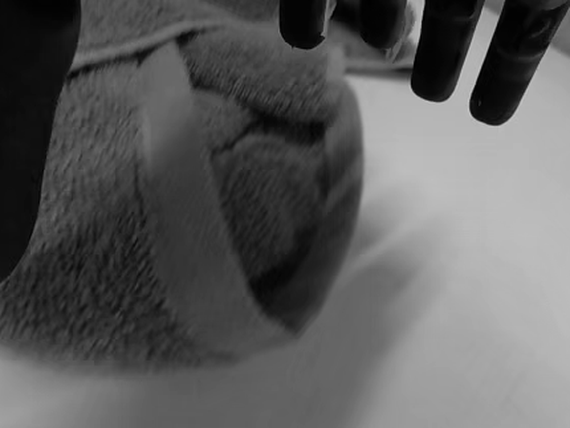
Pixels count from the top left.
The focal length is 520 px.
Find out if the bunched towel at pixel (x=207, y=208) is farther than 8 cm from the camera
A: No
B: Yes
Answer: B
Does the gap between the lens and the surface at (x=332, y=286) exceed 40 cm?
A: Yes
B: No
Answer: B
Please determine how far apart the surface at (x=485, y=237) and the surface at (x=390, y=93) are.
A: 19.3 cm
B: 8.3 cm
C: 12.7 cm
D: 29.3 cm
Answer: C
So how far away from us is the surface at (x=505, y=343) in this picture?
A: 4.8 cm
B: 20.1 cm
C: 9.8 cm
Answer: B
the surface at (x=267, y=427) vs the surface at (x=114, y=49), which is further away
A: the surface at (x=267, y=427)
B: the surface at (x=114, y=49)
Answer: B
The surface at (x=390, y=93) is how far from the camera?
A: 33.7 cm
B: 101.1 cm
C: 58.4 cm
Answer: A
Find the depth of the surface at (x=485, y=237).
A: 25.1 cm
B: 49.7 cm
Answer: A
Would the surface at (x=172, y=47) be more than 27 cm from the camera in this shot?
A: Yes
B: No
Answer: B
